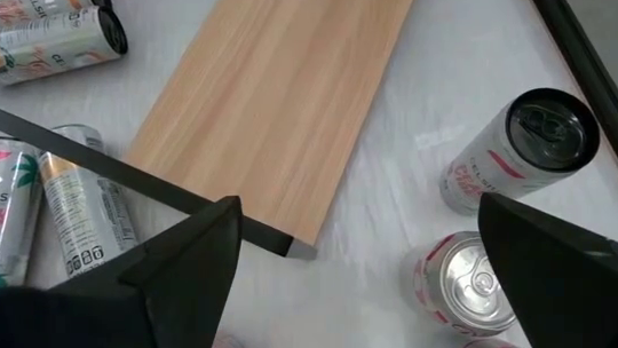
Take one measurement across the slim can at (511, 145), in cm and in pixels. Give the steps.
Physical span ~ 5.6 cm
Edge pixels: (497, 116), (534, 190)
Span in the image = sqrt((534 - 497)**2 + (190 - 116)**2) = 83 px
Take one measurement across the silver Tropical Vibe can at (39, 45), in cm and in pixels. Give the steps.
Physical span ~ 5.7 cm
Edge pixels: (34, 20), (47, 75)
Span in the image = sqrt((47 - 34)**2 + (75 - 20)**2) = 57 px
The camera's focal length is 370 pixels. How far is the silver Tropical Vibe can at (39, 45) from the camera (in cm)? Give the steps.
Distance = focal length * physical span / span in the image = 370 * 5.7 / 57 = 37.0 cm
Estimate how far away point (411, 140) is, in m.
0.39
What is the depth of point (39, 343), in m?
0.04
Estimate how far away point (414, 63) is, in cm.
41.8
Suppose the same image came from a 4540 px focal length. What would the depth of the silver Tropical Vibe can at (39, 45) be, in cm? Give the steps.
Distance = focal length * physical span / span in the image = 4540 * 5.7 / 57 = 454.0 cm
